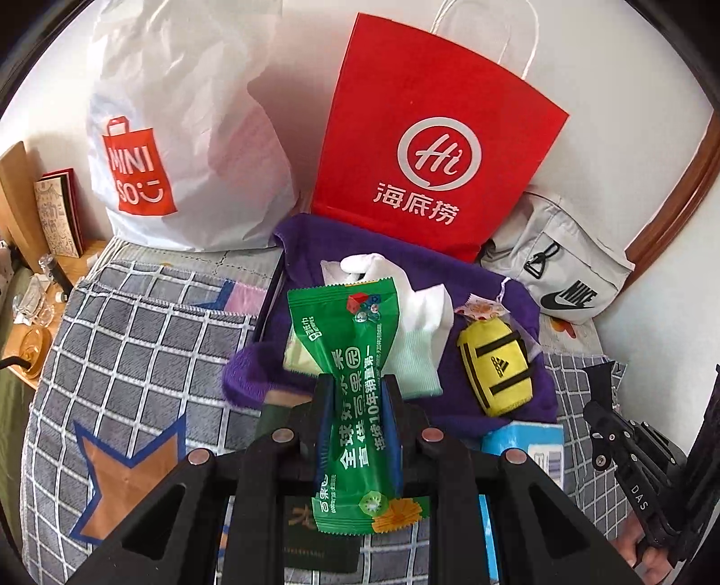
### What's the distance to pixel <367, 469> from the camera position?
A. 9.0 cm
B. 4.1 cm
A.

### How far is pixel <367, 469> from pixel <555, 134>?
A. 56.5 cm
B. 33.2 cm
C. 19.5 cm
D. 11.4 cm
B.

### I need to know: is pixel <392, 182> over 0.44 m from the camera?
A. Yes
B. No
B.

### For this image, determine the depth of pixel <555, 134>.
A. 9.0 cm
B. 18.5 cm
B.

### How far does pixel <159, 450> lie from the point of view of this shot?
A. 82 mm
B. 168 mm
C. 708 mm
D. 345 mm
B.

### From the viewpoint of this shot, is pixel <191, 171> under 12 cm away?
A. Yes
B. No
B.

